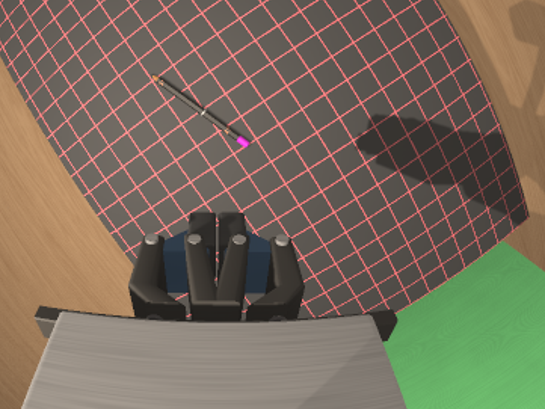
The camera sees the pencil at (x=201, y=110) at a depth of 37.4 cm.
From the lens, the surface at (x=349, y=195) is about 41.6 cm away.
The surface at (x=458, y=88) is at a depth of 37.7 cm.
